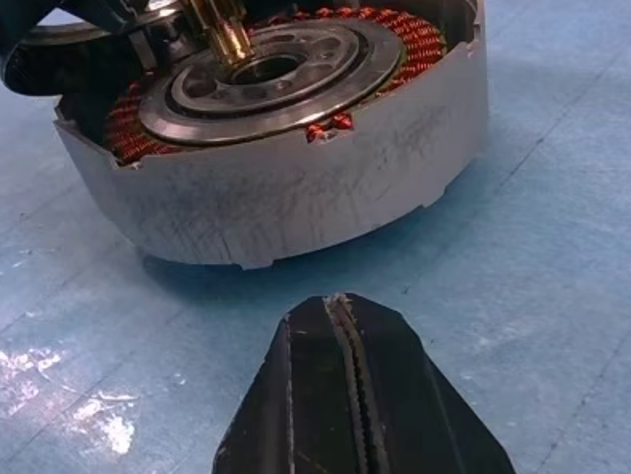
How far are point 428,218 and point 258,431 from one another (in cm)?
8.7

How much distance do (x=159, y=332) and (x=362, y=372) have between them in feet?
0.231

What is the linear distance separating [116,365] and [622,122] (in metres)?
0.129

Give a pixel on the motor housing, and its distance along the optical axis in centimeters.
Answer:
(287,189), 11.8 centimeters

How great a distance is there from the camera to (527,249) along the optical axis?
0.132 meters

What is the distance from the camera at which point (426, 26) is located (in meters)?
0.148

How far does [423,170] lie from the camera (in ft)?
0.409

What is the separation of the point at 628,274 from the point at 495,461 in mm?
69

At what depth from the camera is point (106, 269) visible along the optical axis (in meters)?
0.152

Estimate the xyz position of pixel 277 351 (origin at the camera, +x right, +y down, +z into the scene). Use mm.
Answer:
(-5, 14, 79)

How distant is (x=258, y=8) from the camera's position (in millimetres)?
173

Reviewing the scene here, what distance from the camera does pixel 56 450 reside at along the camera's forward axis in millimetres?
115

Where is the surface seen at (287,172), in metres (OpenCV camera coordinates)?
(-0.005, -0.012, 0.116)

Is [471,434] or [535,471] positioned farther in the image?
[535,471]

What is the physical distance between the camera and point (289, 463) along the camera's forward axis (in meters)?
0.062

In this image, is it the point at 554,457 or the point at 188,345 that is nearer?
the point at 554,457

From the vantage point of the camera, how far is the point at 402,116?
0.390ft

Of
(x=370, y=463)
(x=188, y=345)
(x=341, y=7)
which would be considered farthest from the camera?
(x=341, y=7)
